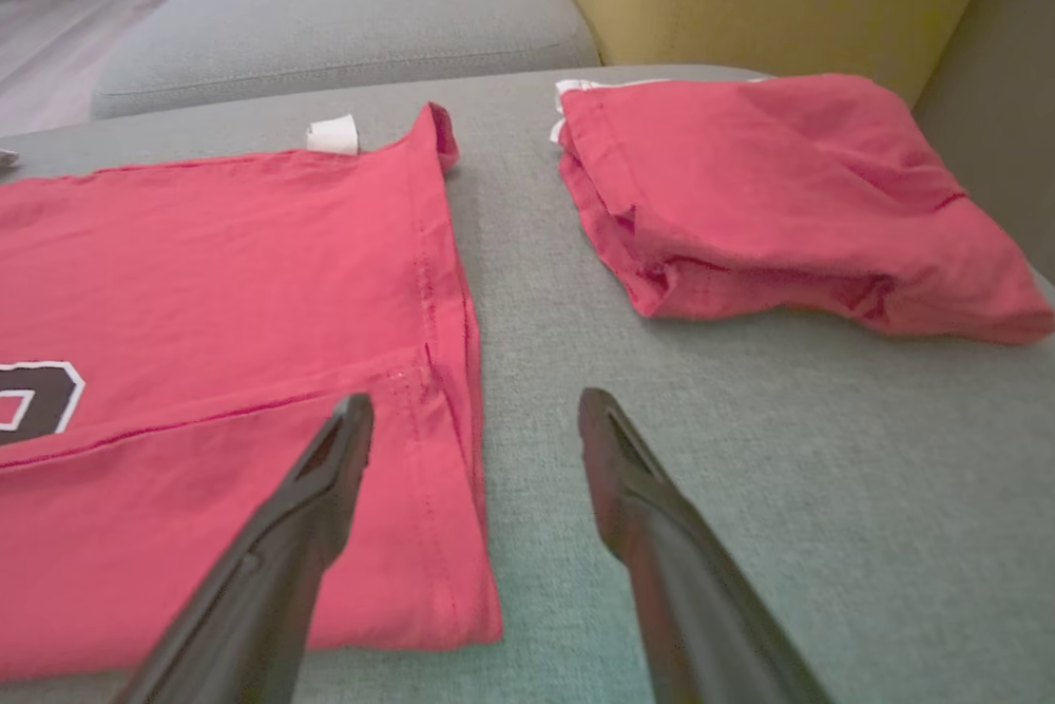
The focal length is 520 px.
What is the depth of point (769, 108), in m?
0.218
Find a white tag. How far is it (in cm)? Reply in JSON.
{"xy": [333, 137], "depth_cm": 28.0}
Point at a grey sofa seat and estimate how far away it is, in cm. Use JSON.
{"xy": [301, 16], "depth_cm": 53.0}
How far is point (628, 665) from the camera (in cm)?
12.7
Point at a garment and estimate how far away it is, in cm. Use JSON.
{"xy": [769, 195], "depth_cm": 18.6}
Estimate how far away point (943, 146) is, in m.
0.491
